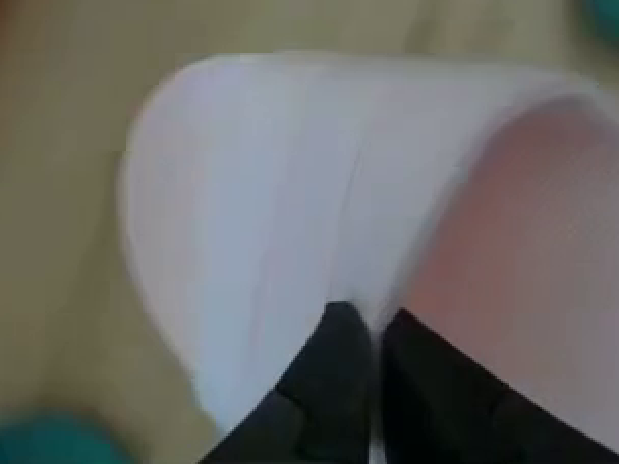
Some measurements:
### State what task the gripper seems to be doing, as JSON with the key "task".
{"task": "gripping or handling a pale, curved item"}

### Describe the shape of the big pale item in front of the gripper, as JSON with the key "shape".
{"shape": "curved and rolled over, with a rounded edge"}

### How far away from the viewer does the spot at pixel 532,5 sit?
The depth at the spot at pixel 532,5 is 38 cm.

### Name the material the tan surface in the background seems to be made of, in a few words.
Wood, or something wood-like

